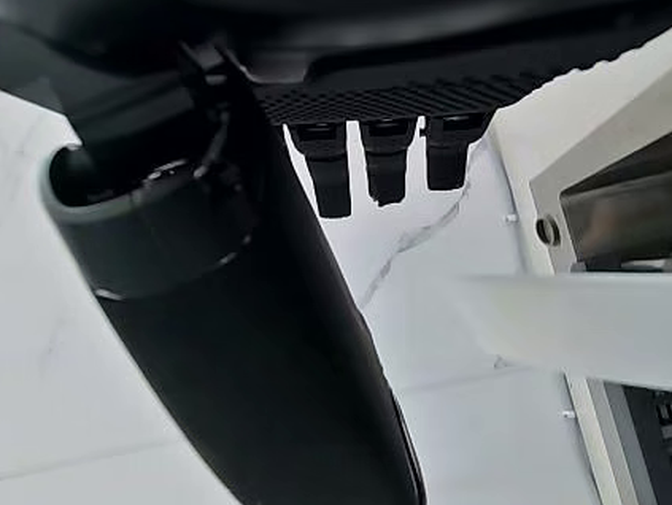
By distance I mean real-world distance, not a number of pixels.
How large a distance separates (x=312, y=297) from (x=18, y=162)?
1.960ft

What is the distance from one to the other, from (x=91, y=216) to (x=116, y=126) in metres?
0.012

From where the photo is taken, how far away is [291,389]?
75mm

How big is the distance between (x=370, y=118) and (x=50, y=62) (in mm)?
49

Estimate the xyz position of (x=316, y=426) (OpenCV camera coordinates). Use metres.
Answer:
(-0.003, 0.028, 0.078)

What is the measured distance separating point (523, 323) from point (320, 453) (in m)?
0.144

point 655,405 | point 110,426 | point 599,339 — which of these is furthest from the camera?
point 110,426

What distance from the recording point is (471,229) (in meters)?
0.524

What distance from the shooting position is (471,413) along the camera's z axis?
519mm

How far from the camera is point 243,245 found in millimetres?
65

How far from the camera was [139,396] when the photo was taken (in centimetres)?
50.2

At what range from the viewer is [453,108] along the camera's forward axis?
0.269 ft

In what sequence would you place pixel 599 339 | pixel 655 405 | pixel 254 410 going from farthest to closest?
pixel 655 405 > pixel 599 339 > pixel 254 410

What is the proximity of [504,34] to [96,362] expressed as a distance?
552 millimetres

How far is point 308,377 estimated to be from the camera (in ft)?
0.249

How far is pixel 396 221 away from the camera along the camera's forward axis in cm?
54.2

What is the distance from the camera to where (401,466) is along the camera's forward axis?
0.091 m

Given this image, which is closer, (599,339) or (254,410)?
(254,410)

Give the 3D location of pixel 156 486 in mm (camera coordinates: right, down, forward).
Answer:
(-187, 244, 500)

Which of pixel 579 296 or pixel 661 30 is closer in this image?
pixel 661 30

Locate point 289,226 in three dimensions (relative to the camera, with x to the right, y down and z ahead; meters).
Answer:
(-0.007, -0.004, 0.070)

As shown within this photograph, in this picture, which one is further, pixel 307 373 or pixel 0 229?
pixel 0 229

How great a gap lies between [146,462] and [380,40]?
0.544m
